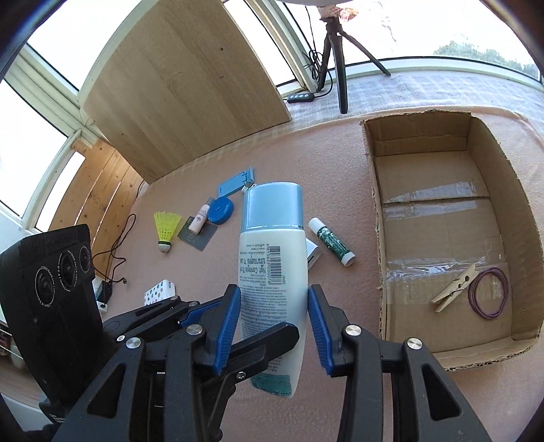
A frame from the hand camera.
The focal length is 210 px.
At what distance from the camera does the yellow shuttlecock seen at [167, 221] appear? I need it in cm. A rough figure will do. Approximately 38 centimetres.
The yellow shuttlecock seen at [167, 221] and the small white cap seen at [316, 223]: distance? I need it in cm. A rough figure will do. Approximately 30 centimetres.
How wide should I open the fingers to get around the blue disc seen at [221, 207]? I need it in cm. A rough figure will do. Something like 5 centimetres.
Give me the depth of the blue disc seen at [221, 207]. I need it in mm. Roughly 345 millimetres from the viewpoint.
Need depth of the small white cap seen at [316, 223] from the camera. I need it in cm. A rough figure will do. Close to 24 centimetres.
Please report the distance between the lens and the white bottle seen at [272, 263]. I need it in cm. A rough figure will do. Close to 12 centimetres.
